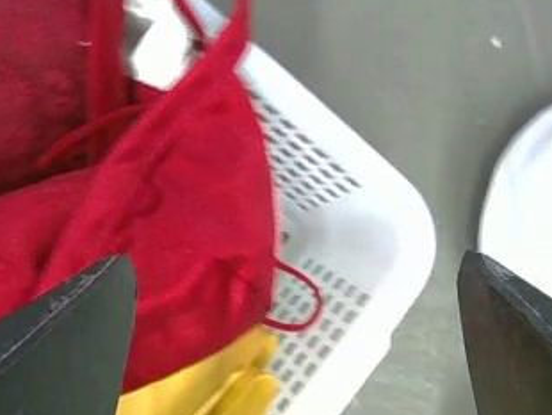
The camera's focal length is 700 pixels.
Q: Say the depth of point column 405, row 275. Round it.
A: 0.32 m
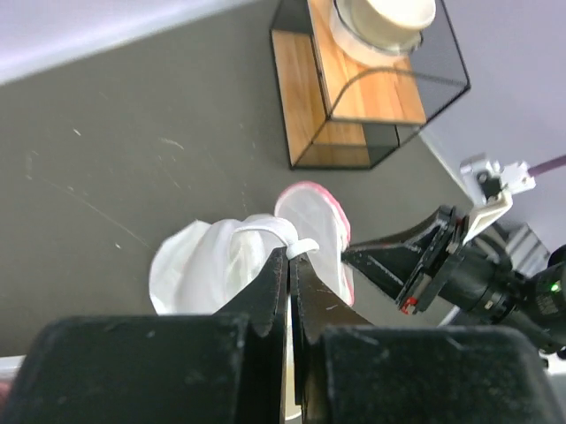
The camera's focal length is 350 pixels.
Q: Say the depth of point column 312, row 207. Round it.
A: 0.39 m
